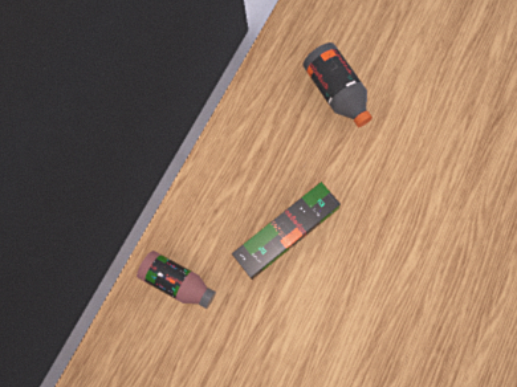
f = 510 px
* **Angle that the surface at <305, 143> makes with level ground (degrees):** 0
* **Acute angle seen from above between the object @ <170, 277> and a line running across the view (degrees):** 28
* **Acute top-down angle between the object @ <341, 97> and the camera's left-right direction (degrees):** 60
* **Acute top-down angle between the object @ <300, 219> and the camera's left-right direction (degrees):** 38
